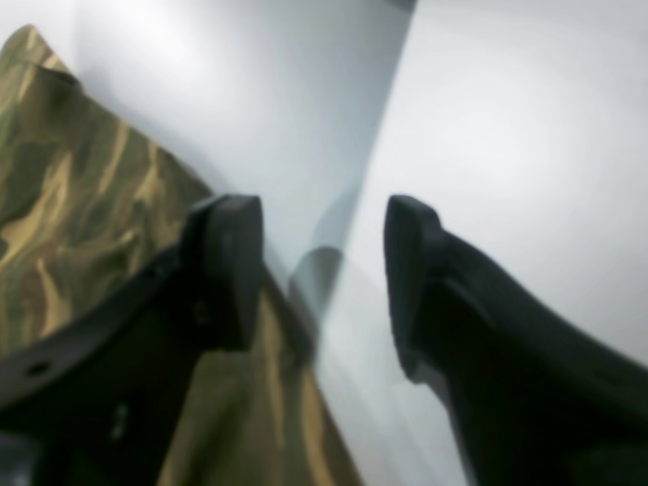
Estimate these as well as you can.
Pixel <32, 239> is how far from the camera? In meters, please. 0.192 meters
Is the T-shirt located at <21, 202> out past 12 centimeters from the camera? yep
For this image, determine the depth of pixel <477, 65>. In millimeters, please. 123 millimeters
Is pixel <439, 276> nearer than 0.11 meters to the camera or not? yep
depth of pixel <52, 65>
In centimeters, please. 22.6 centimeters
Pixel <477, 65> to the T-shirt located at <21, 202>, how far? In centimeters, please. 23.5 centimeters
